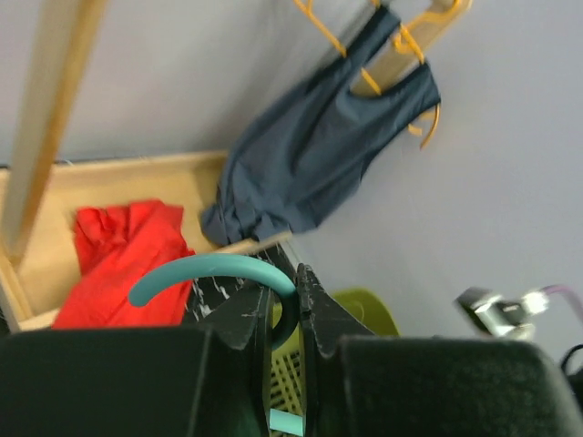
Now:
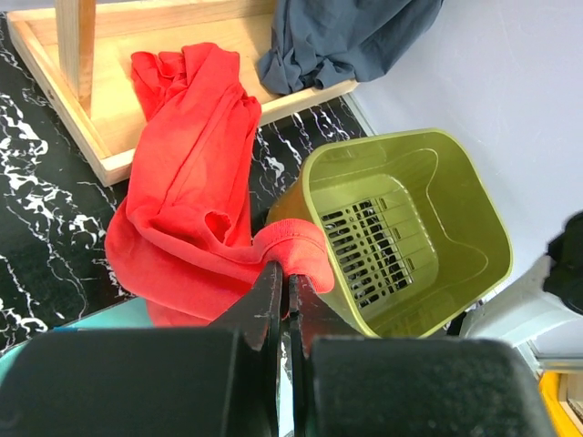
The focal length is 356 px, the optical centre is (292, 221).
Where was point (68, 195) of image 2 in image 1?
out of view
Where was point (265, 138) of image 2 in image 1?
[201, 287]
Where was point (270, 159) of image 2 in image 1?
[203, 308]
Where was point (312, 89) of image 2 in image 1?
[250, 240]
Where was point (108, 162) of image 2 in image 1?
[27, 324]
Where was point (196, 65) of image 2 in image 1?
[139, 221]
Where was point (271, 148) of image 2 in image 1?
[205, 297]
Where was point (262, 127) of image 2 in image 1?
[199, 276]
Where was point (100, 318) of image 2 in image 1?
out of view
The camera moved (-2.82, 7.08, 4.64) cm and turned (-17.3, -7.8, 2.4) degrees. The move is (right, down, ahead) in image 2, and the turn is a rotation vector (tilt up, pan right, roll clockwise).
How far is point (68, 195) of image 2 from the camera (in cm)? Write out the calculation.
Match in image 1: out of view, so can't triangulate
Depth: about 45.2 cm
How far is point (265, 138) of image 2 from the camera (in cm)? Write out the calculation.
Match in image 1: (201, 287)
Lens distortion: small
Corrected for the turn = (201, 287) rotated by (17.3, 7.8, -2.4) degrees = (253, 181)
Disparity in y = 181 - 138 = 43 px
Pixels from centre = 181 - 221 = -40 px
Depth = (focal length * move down - pixels from centre * move ahead) / disparity = (356 * 7.08 - (-40) * 4.64) / 43 = (2520.48 - (-185.6)) / 43 = 2706.08 / 43 = 62.9 cm
